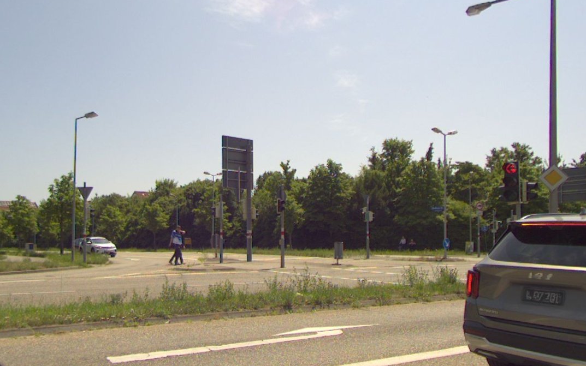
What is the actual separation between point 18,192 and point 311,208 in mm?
31561

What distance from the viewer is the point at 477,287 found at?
5422 mm

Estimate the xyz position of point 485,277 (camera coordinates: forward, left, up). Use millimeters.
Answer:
(5354, -1799, -873)

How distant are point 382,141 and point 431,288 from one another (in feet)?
195

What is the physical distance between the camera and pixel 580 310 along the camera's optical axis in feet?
15.2

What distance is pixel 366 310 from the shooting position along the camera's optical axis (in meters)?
10.1

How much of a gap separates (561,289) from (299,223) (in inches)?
2373

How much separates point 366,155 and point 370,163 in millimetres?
1156

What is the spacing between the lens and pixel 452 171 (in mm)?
67297

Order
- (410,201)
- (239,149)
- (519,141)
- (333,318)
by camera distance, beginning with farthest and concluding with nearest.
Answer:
(519,141) → (410,201) → (239,149) → (333,318)

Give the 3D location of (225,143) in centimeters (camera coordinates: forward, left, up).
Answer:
(2976, 374, 209)

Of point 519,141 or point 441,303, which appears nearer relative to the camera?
point 441,303

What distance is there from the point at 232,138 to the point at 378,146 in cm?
4389

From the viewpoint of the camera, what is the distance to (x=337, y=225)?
6190cm

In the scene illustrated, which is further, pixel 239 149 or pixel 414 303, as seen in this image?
pixel 239 149

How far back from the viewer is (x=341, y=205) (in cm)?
6137

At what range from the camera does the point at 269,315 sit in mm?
9226

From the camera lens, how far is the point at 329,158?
64302mm

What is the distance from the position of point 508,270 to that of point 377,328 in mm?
3611

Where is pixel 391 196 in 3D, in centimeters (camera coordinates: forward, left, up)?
(6194, -1076, -150)

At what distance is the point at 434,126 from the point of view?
3380 cm

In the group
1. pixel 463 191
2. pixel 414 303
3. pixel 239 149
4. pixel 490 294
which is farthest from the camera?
pixel 463 191

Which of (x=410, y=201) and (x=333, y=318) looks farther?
(x=410, y=201)
